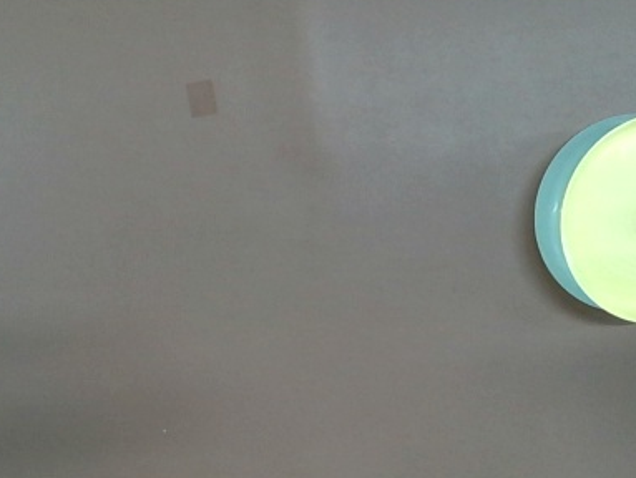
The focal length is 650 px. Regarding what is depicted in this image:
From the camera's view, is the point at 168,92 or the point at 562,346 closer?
the point at 168,92

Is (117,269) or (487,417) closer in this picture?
(117,269)

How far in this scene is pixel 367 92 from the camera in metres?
0.585

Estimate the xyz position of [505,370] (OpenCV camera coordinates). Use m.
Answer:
(0.176, 0.126, 0.624)

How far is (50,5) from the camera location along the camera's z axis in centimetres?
54.2

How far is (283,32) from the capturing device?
0.571 metres

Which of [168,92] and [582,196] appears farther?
[582,196]

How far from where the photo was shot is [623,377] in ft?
2.102

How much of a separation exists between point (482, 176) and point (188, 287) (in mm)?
285

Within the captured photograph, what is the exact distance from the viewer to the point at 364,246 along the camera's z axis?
23.47 inches

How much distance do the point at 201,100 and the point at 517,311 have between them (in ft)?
1.145

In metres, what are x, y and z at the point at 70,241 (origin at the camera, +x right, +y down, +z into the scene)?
(-0.222, 0.002, 0.559)

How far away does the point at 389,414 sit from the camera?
61.2cm

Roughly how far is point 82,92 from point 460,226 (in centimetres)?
36.0

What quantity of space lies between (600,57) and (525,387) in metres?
0.309

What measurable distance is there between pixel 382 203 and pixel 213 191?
153 millimetres

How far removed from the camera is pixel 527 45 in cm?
60.2

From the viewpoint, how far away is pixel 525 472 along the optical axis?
63.5 centimetres

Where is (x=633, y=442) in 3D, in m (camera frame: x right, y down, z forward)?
(0.304, 0.198, 0.647)

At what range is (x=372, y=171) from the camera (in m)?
0.592

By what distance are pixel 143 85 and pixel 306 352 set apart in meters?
0.282
